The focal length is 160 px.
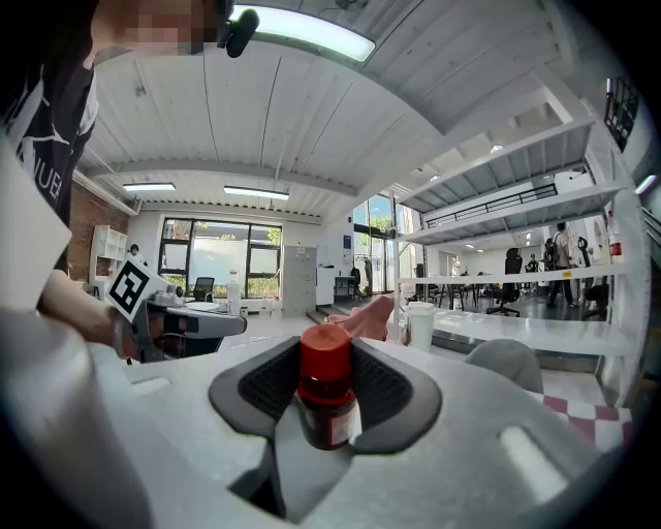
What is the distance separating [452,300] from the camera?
7.948ft

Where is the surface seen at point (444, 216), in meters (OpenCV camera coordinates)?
(5.306, -2.026, 5.934)

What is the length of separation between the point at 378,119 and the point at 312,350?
7.772ft

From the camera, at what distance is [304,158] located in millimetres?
2262

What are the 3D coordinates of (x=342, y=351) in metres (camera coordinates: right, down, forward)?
(0.009, 0.052, 0.082)

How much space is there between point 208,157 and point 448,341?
14.166 ft

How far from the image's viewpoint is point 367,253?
5.63 m

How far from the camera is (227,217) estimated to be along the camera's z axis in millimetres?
3972

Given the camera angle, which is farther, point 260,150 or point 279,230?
point 279,230

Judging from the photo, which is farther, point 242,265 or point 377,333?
point 242,265

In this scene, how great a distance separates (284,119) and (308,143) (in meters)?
0.51

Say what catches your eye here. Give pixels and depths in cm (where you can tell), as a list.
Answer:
- red cap (325, 358): 7.9 cm
- label (351, 418)
- small bottle (327, 404)

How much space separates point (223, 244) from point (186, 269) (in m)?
1.29

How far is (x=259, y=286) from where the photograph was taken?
4.27m

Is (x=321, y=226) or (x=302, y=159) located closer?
(x=302, y=159)

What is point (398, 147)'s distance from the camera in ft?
6.26

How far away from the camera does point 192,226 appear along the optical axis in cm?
365.0

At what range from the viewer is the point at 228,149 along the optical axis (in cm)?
185.2
